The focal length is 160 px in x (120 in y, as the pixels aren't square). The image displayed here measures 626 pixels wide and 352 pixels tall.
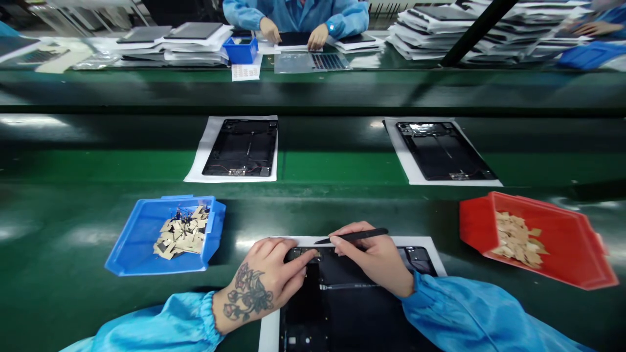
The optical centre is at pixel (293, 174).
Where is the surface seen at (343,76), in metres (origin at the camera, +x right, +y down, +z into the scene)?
(0.252, -0.650, 0.774)

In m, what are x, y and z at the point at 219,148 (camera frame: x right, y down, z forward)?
(-0.194, -0.092, 0.407)

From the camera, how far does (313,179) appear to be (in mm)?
350

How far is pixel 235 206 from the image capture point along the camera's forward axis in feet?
1.022

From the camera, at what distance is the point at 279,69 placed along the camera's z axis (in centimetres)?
59.5

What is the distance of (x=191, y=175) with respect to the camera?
35.1 centimetres

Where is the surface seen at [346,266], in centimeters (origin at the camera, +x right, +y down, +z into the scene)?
(8.4, 19.5, 24.9)

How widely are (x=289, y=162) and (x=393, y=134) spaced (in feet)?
1.001

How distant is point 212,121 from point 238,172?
9.73 inches

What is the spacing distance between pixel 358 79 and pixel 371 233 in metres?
0.954

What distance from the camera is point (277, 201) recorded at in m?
0.315

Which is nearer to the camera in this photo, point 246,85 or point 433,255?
point 433,255

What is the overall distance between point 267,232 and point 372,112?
1.439 metres

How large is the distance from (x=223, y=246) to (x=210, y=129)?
390mm

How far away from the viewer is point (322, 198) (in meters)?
0.316

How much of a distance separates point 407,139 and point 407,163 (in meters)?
0.104

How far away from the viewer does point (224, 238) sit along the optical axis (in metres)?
0.278

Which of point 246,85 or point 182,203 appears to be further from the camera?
point 246,85

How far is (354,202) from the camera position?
1.024 ft

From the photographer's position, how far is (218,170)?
364 millimetres
